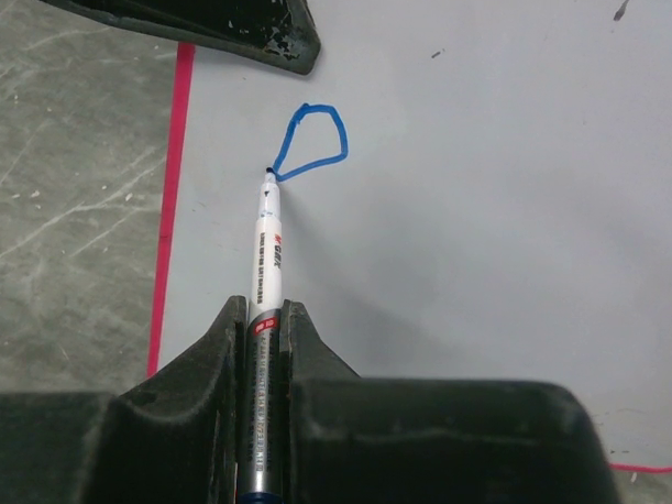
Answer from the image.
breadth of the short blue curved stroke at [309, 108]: 26 millimetres
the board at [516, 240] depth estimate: 226 millimetres
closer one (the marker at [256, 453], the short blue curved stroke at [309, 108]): the marker
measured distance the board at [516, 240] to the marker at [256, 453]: 176 millimetres
